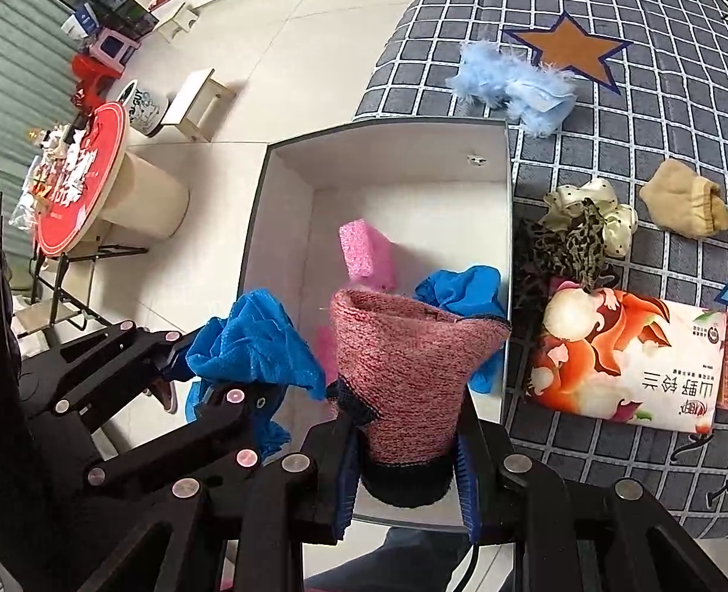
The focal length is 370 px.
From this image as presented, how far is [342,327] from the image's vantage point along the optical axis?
9.2cm

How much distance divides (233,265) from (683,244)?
118.1 centimetres

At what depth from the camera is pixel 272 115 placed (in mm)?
1243

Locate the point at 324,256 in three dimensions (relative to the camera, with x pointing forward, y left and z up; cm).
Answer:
(36.3, 3.9, 3.9)

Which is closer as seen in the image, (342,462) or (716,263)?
(342,462)

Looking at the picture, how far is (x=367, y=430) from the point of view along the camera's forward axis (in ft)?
0.290

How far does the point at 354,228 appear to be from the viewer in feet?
0.920

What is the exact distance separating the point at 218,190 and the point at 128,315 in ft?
2.284

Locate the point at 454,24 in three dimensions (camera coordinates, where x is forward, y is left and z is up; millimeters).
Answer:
(360, -102, 342)

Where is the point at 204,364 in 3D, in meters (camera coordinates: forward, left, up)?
(0.132, 0.062, -0.026)

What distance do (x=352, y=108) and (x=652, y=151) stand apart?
1.017m

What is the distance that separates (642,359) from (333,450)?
0.216 metres

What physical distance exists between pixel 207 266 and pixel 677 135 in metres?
1.305

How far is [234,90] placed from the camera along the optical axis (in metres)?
1.390

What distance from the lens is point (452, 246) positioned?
315mm

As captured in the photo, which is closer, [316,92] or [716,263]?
[716,263]

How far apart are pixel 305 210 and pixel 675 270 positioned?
359 millimetres

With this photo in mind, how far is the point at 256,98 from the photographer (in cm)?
131.1

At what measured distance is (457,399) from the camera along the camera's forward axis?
8.7 cm

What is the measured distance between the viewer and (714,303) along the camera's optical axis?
21.4 cm

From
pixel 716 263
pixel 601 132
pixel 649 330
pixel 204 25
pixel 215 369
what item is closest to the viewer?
pixel 215 369

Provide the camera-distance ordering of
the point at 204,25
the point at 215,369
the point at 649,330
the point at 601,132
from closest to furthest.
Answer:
1. the point at 215,369
2. the point at 649,330
3. the point at 601,132
4. the point at 204,25

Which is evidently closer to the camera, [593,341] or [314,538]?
[314,538]
